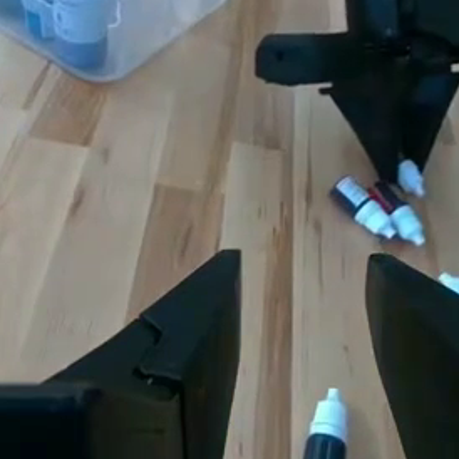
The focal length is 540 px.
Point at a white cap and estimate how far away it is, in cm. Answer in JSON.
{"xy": [330, 416], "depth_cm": 25.8}
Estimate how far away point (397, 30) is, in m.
0.33
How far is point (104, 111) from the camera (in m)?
0.37
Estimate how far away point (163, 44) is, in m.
0.42
